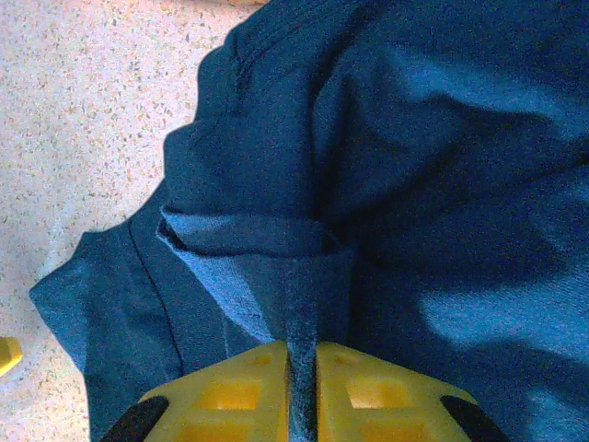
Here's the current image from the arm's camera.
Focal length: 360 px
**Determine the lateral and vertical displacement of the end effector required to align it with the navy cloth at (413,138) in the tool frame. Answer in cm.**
right: 3.7, then up: 4.5

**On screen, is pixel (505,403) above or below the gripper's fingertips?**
below

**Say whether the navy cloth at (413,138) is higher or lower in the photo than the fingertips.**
higher

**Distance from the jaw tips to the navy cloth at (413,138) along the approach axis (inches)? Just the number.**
2.0

